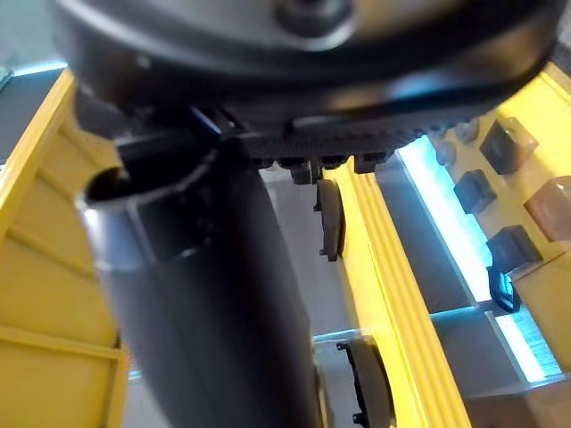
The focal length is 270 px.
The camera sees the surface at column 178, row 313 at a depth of 50 millimetres.
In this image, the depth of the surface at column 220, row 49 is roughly 50 millimetres.
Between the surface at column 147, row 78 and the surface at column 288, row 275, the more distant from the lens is the surface at column 288, row 275.
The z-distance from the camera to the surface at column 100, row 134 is 69 millimetres.
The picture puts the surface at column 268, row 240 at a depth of 73 millimetres.
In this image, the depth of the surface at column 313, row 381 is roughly 70 millimetres.
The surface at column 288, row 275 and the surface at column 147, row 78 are 61 millimetres apart.
